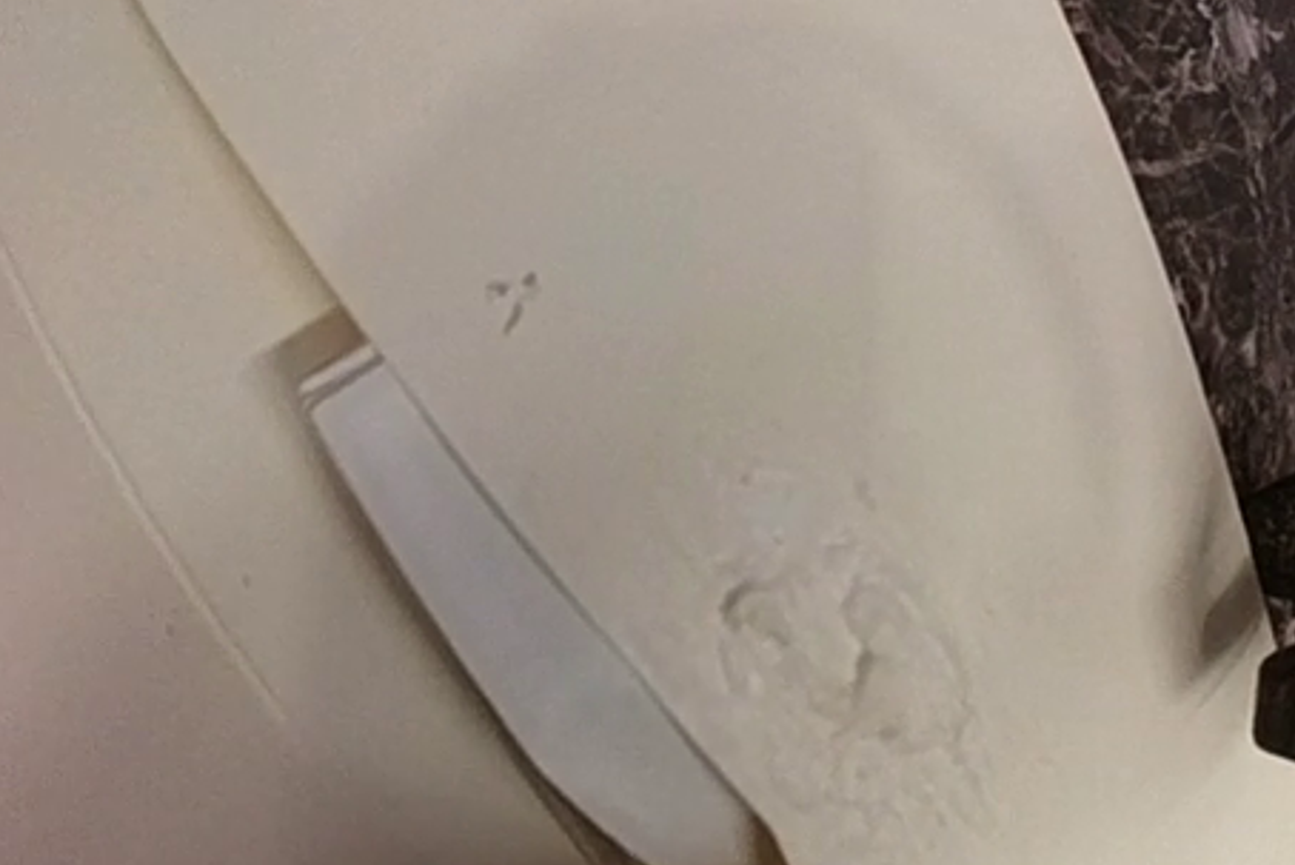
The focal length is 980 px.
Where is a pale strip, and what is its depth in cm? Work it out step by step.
Pixel: (517, 618)
Endpoints: (491, 709), (593, 625)
Apparent span = sqrt((593 - 491)^2 + (709 - 625)^2) = 132 px
Physical span ≈ 1.1 cm
Depth = focal length * physical span / apparent span = 980 * 1.1 / 132 = 8.2 cm
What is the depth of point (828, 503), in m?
0.093
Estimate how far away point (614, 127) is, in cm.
8.1
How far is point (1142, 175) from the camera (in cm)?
12.3
